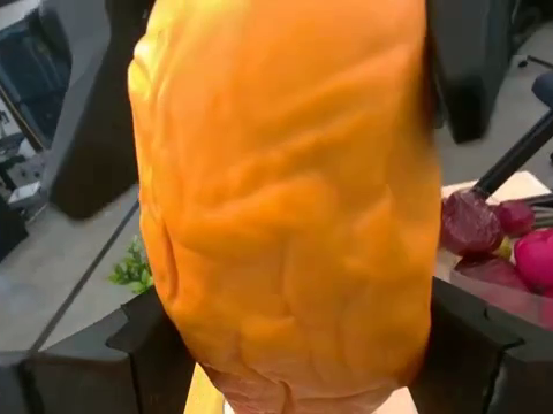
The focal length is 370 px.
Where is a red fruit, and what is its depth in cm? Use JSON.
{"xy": [472, 235], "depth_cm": 45.8}
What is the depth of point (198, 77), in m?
0.057
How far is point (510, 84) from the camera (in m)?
3.022
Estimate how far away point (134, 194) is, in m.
3.564
